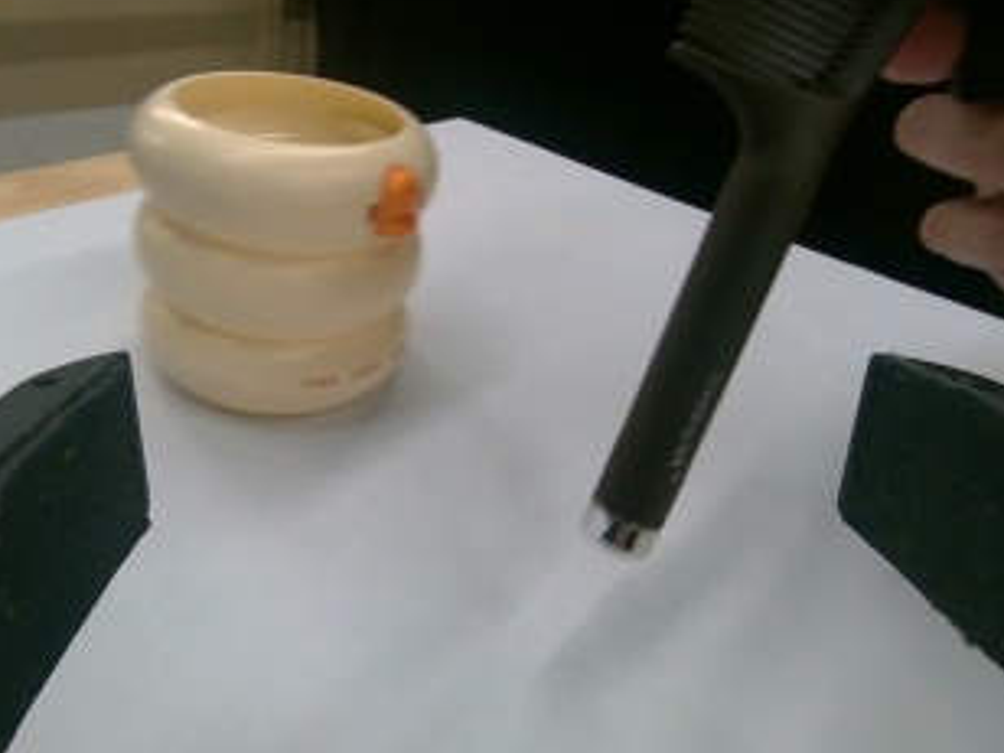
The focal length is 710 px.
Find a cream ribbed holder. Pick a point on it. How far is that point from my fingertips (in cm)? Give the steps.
Where the fingertips would meet: pixel (480, 378), depth ≈ 11.2 cm
Cream ribbed holder: pixel (285, 161), depth ≈ 20.6 cm
Forward = object depth − fingertip depth = 20.6 − 11.2 = 9.4 cm
Right of the fingertips ≈ -4.8 cm
Down from the fingertips ≈ -6.1 cm
Distance = √(forward² + right² + down²) = √(9.4² + (-4.8)² + (-6.1)²) = 12.2 cm
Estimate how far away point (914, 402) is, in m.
0.08
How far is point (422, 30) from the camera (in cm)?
117.3
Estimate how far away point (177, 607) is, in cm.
19.2
